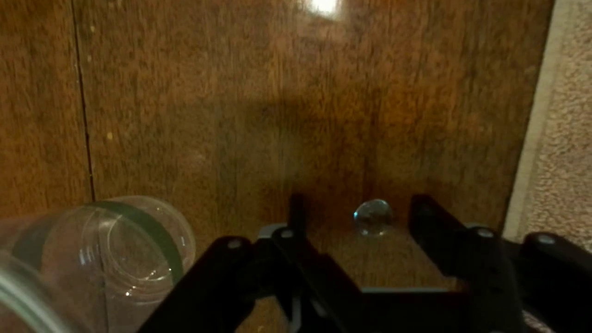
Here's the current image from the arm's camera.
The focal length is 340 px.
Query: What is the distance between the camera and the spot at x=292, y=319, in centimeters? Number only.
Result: 10.7
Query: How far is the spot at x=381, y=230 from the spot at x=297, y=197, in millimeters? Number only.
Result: 47
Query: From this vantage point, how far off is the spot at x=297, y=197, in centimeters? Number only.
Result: 15.9
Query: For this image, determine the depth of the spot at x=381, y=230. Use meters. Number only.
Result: 0.170
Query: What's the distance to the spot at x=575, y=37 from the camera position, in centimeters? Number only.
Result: 14.7
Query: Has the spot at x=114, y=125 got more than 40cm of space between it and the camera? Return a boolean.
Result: False
